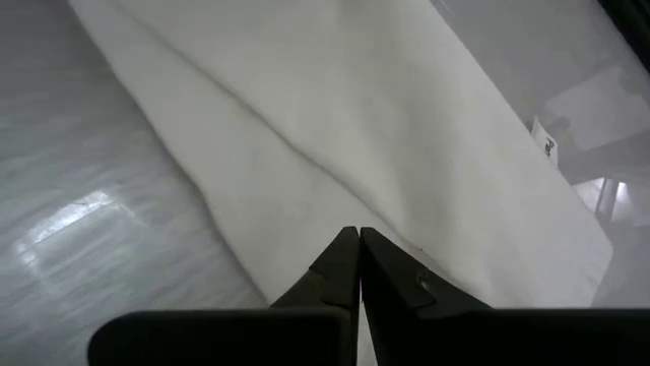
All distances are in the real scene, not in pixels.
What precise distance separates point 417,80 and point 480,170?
69 millimetres

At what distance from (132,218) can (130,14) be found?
8.2 cm

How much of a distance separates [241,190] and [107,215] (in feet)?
0.15

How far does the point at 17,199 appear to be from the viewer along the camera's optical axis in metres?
0.10

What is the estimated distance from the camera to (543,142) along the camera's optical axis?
0.826 feet

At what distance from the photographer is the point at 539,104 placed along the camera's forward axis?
0.876 feet

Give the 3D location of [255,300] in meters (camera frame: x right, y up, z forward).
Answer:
(-0.027, -0.042, 0.122)

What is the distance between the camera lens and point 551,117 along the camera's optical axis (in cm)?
26.9

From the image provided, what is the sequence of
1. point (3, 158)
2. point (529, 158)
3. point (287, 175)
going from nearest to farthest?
1. point (3, 158)
2. point (287, 175)
3. point (529, 158)

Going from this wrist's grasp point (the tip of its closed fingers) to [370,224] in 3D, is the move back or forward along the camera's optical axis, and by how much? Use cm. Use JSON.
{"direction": "forward", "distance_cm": 4.8}

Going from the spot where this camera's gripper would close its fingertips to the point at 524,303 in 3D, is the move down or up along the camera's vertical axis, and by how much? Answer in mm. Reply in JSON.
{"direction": "down", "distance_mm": 51}

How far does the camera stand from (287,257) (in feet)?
0.43

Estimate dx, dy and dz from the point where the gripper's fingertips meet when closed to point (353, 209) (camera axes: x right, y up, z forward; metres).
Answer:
(0.002, 0.008, 0.045)

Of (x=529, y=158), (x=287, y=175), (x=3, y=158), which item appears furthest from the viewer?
(x=529, y=158)

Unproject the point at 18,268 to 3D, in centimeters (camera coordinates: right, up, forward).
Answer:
(-8.8, -2.4, 9.3)

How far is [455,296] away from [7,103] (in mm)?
139

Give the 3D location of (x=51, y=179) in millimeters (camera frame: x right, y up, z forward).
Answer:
(-87, 2, 102)

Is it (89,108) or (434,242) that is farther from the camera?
(434,242)

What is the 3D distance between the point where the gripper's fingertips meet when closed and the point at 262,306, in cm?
4.7

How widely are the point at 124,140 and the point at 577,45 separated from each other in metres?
0.43

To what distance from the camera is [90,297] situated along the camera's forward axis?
0.10 m

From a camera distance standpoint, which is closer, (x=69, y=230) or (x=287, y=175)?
(x=69, y=230)

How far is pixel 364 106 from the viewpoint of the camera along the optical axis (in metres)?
0.18

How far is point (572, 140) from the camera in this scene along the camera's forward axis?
274 millimetres

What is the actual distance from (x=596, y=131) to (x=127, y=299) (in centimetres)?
38.1

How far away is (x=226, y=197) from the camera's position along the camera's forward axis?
126 mm
